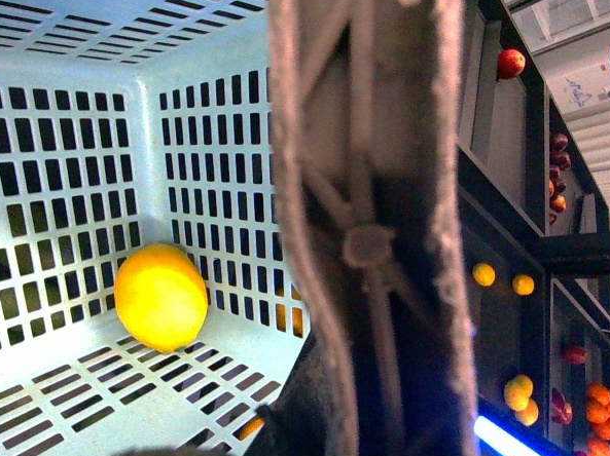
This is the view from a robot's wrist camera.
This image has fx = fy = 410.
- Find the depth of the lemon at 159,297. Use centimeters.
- about 28.9 cm
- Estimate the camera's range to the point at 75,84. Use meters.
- about 0.286 m
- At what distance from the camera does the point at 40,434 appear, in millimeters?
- about 222 mm
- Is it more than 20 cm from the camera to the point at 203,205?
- yep
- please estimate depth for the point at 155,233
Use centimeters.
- about 33.0 cm
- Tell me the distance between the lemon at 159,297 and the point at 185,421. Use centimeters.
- about 8.9 cm
